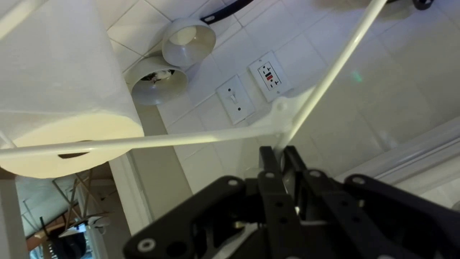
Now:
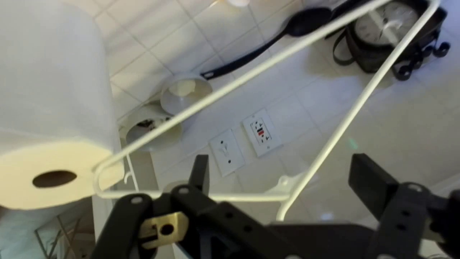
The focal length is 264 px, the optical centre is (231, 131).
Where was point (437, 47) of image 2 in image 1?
out of view
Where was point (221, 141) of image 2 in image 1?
[229, 89]
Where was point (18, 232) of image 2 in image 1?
[37, 183]
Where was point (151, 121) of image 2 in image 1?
[154, 74]
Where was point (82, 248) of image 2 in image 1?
[99, 192]
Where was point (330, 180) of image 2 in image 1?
[341, 121]
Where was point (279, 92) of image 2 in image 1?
[286, 32]
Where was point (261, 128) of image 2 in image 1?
[269, 73]
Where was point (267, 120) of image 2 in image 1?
[275, 64]
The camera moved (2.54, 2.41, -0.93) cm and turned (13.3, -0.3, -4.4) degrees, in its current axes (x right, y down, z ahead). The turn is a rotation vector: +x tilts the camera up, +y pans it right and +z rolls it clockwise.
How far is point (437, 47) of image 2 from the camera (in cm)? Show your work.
Match in image 1: out of view, so can't triangulate
Depth by eye ≈ 55.3 cm
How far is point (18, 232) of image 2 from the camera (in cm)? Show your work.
Match in image 1: (37, 183)
Lens distortion: small
With the camera's turn undone = (37, 183) rotated by (-13.3, 0.3, 4.4) degrees = (20, 234)
Parallax in x = 20 - 18 = 2 px, too small to triangulate
Depth by eye ≈ 292.3 cm
